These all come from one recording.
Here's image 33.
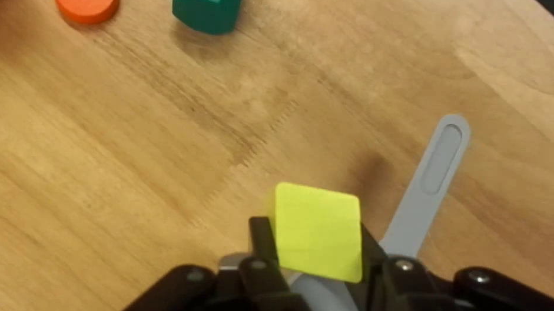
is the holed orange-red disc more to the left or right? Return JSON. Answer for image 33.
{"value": "left"}
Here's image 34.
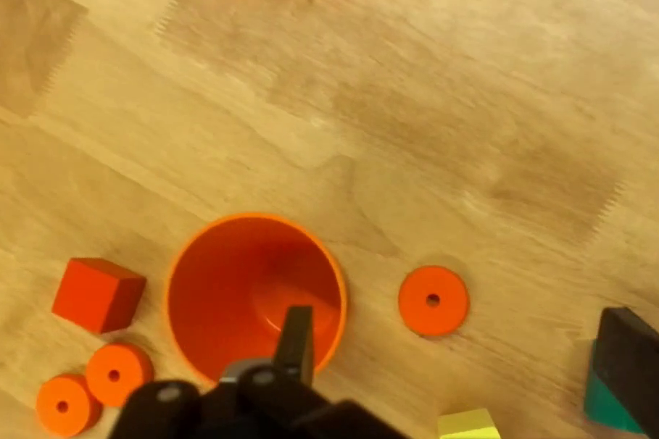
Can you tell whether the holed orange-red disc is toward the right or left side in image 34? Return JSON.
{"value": "right"}
